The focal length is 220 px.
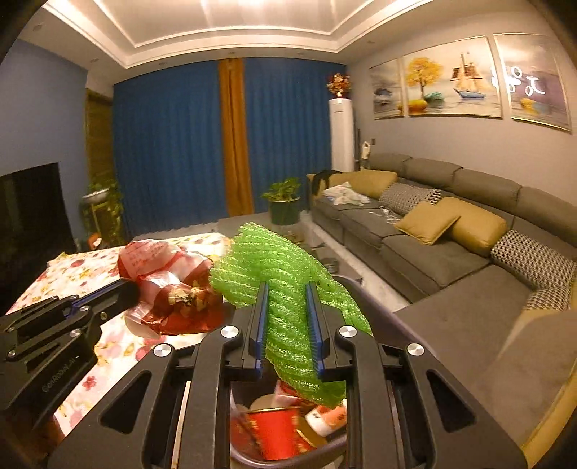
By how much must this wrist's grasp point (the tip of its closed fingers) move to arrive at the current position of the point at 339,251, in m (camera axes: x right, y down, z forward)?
(0.489, 0.105, 1.951)

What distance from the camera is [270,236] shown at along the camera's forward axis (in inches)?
5.47

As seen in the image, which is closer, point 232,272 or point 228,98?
point 232,272

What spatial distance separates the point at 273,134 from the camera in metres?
2.93

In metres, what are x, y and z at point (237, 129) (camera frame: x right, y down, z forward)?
(-0.684, -1.471, 2.786)

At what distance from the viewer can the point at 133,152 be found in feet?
8.01

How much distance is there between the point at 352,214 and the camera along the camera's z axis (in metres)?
1.91

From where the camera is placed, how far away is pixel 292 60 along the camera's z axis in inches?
102.07

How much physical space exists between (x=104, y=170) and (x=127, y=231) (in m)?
0.99

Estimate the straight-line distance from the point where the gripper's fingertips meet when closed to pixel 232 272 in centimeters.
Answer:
3.8

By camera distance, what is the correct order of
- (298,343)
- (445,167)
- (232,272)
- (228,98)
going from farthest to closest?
(228,98), (445,167), (232,272), (298,343)

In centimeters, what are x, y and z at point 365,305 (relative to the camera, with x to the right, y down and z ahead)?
(11.4, 10.1, 30.0)

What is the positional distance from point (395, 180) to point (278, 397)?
2.35 metres

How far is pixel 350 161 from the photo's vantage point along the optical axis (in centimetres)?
302.5

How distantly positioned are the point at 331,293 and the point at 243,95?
3.28 meters

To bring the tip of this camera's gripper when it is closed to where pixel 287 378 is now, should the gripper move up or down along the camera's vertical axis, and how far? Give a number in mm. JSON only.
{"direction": "down", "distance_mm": 28}

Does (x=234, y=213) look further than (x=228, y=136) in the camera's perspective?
Yes

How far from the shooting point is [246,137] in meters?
2.85

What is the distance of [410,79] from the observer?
1754 millimetres

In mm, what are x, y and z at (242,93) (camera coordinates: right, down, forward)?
(-623, -1999, 2619)

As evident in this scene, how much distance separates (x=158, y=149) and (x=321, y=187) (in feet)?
7.48

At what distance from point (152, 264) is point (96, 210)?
2321 mm

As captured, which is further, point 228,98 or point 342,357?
point 228,98

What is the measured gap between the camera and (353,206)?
209.1cm

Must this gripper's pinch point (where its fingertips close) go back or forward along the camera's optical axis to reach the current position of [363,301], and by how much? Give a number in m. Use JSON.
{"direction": "forward", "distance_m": 0.174}

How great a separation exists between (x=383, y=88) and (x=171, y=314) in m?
3.16

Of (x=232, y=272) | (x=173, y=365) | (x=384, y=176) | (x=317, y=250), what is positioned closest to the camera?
(x=173, y=365)
